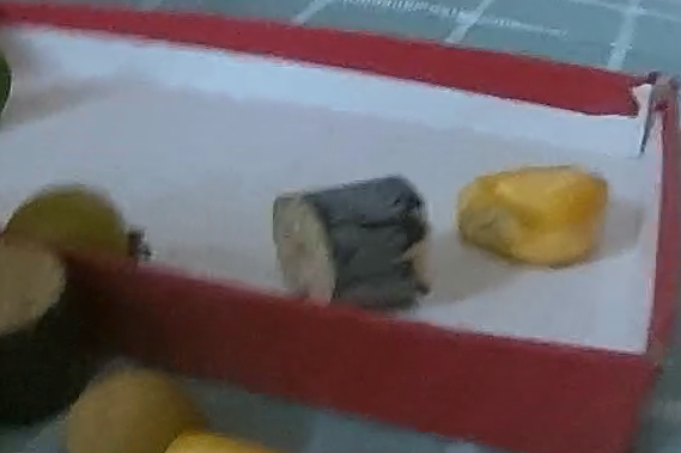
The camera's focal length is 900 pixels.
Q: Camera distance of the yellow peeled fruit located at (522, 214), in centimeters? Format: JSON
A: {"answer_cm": 26.7}
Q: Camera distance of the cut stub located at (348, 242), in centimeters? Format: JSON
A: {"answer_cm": 23.4}
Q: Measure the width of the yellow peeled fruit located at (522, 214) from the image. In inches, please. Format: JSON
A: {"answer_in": 1.2}
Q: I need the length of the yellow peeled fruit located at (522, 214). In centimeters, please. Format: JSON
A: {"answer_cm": 4.7}
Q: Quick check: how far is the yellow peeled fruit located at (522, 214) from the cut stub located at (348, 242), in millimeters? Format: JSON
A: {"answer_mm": 63}
